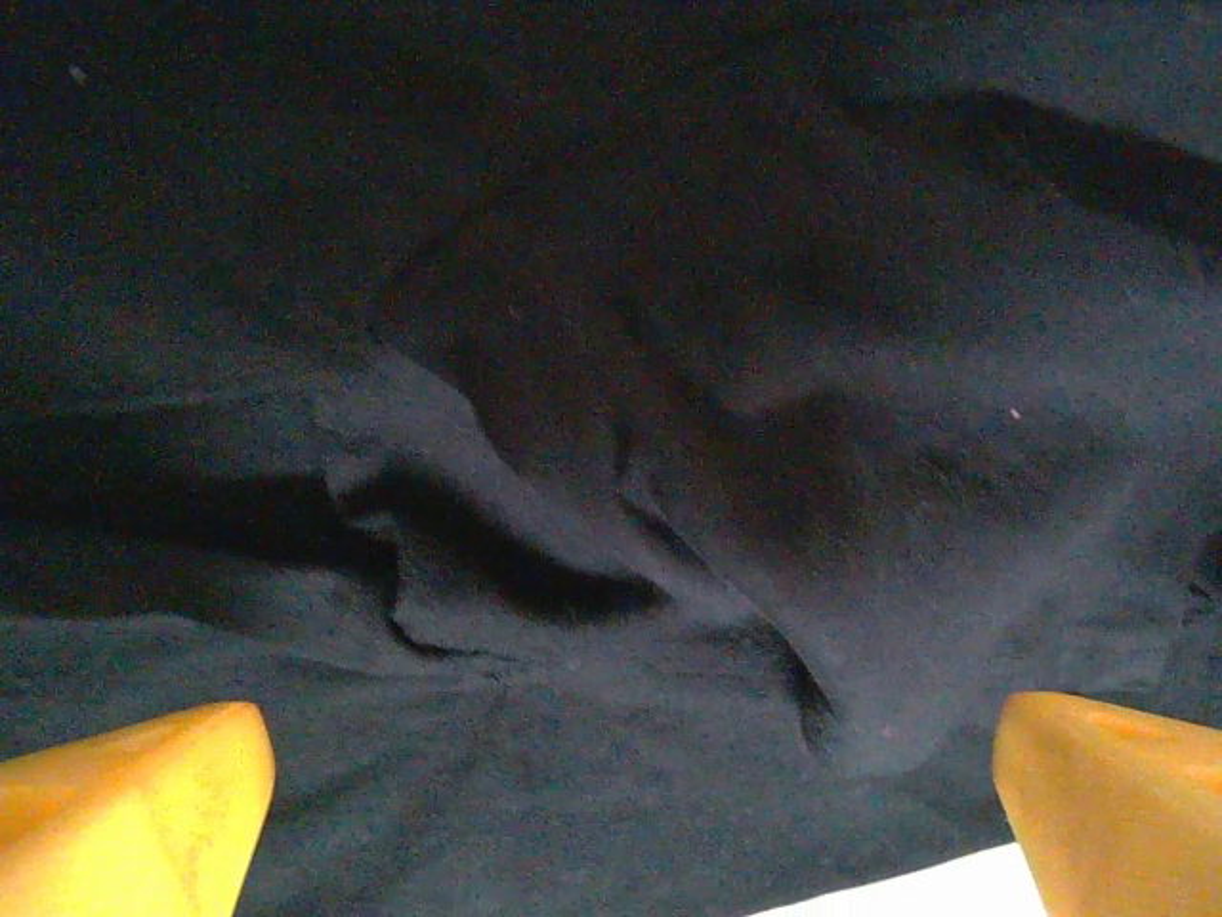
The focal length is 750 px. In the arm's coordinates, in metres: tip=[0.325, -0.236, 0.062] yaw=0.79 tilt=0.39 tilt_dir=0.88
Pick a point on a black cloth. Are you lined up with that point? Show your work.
Black cloth: pixel (621, 411)
Spot straight below the gripper: (535, 562)
Offset right in the picture ~ 0.016 m
Offset up in the picture ~ 0.026 m
Picture right, in the arm's axes = (cos(yaw), sin(yaw)) = (cos(0.79), sin(0.79)) = (0.704, 0.710)
Picture up, in the arm's axes = (-sin(yaw), cos(yaw)) = (-0.710, 0.704)
Move = offset right * picture right + offset up * picture up = 0.016 * (0.704, 0.710) + 0.026 * (-0.710, 0.704) = (-0.007, 0.030) m
New position = tip + move = (0.325, -0.236) + (-0.007, 0.030) = (0.318, -0.206) m
Length of the move = sqrt((-0.007)**2 + 0.030**2) = 0.031 m
Lined up (within 0.02 m)? 0.031 >= 0.02, so no
